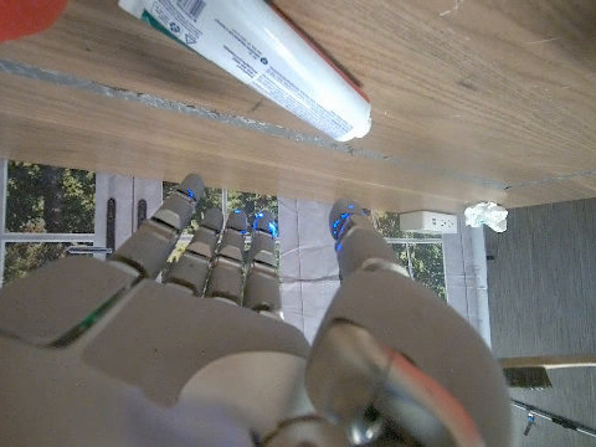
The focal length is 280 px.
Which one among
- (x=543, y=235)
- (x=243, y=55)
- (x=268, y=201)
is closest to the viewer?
(x=243, y=55)

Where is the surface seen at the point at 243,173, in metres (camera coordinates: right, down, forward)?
(-0.085, -0.071, 0.424)

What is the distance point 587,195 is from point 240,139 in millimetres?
670

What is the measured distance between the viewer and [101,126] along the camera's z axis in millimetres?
273

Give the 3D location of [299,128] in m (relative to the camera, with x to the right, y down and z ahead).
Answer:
(0.000, -0.087, 0.282)

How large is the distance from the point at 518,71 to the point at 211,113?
234 mm

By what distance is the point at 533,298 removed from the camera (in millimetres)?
1816

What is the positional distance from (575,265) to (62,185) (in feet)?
7.467

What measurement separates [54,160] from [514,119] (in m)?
0.555

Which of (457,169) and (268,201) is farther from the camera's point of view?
(268,201)

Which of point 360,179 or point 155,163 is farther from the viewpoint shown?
point 360,179

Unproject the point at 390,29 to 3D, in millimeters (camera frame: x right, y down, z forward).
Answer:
(52, -103, 170)

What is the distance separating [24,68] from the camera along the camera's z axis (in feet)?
0.612

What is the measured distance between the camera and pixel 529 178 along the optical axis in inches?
18.47

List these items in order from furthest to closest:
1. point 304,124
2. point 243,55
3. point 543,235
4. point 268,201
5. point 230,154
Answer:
point 543,235 → point 268,201 → point 230,154 → point 304,124 → point 243,55

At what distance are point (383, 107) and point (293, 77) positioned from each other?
115mm

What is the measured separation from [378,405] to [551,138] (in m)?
0.385

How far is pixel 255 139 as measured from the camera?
30.7 cm

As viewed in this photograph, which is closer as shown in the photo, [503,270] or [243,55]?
[243,55]

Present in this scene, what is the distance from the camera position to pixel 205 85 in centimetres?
21.3

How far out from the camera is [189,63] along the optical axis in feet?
0.620

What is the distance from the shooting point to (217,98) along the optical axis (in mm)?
230

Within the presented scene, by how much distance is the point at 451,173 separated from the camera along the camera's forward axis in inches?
17.12
